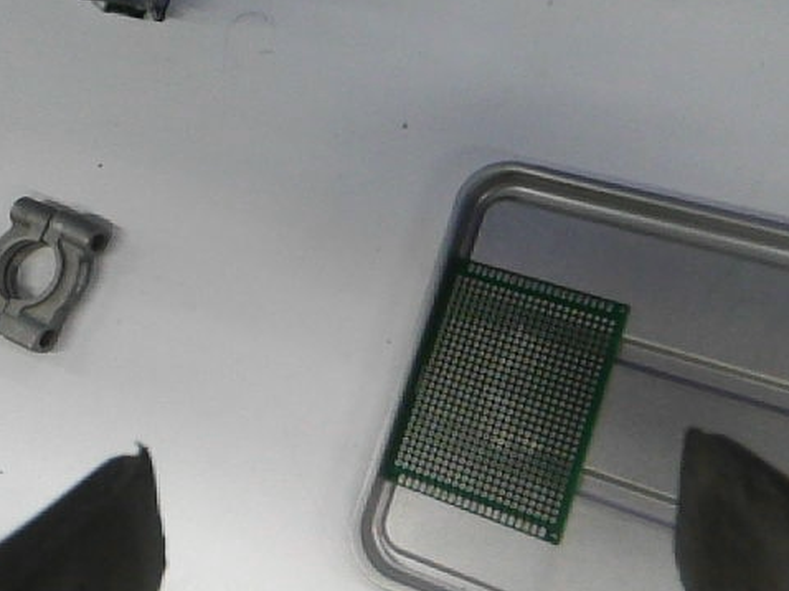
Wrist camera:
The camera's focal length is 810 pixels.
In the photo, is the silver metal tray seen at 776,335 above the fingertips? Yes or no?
Yes
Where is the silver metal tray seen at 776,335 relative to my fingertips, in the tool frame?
11.4 centimeters right, 3.5 centimeters down, 13.9 centimeters forward
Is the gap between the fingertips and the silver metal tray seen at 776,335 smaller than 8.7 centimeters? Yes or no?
No
